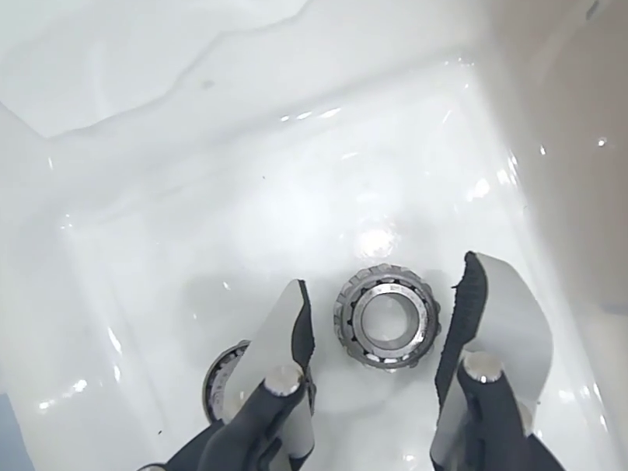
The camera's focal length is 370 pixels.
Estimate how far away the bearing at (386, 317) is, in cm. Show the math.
Real span ≈ 3.6 cm
Edges: (363, 364), (410, 270)
Span in pixels = sqrt((410 - 363)^2 + (364 - 270)^2) = 105 px
Depth = focal length * real span / span in pixels = 370 * 3.6 / 105 = 12.7 cm
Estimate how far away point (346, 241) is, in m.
0.139
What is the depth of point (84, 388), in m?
0.135
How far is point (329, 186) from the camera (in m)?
0.139
